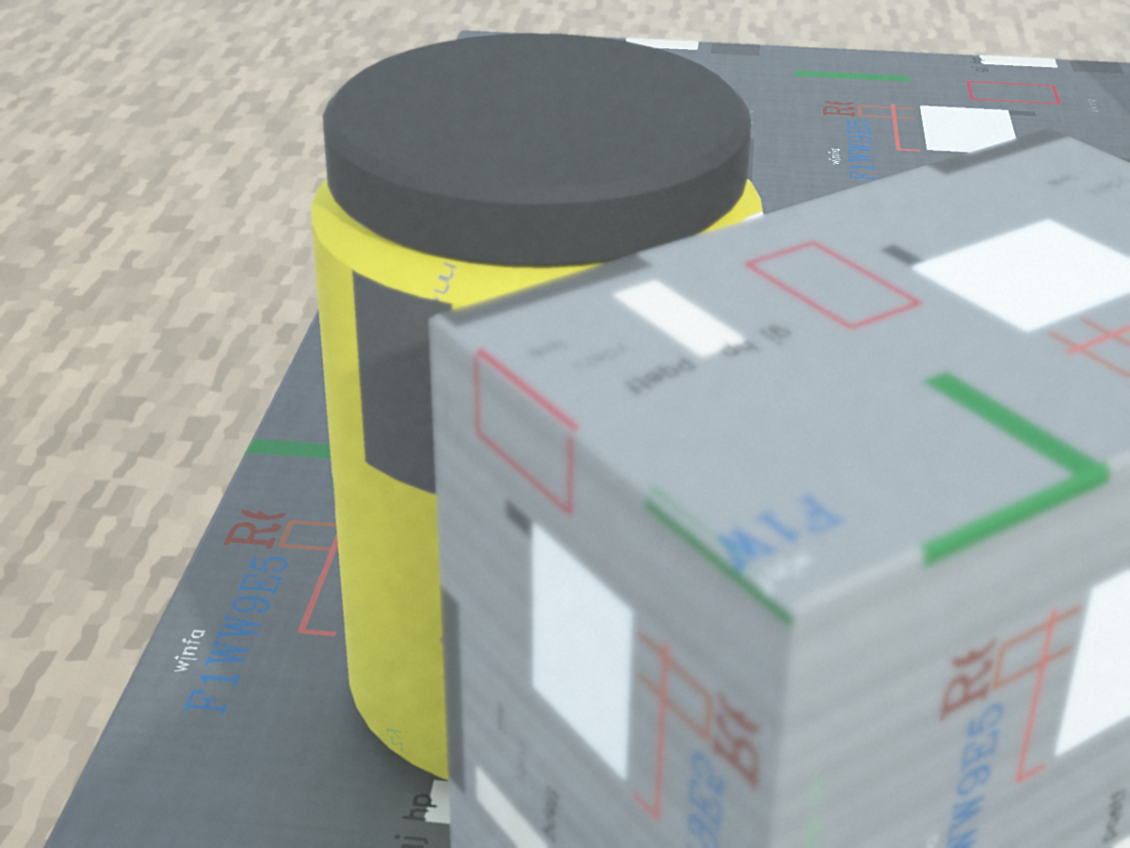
**Pixel x=952, y=672 is it farther from camera than pixel x=40, y=142?**
no

**I want to know how far pixel x=659, y=236 is from the camera. Give it in inches. Tell me briefly.**
11.1 inches from the camera.

**Find which of pixel x=11, y=621 and pixel x=531, y=271 lies farther from the camera. Answer in a sentence.**
That would be pixel x=11, y=621.

**I'd like the distance from the camera to pixel x=363, y=470. Give it in inches. Answer in a sentence.**
Its depth is about 12.4 inches.

**Tell me the distance from the viewpoint to pixel x=425, y=393. Give it in inches. Tell me briefly.**
11.6 inches, roughly.

**how far pixel x=363, y=470 from pixel x=11, y=621
Give it in inches. Tell me briefly.**
Approximately 65.9 inches.

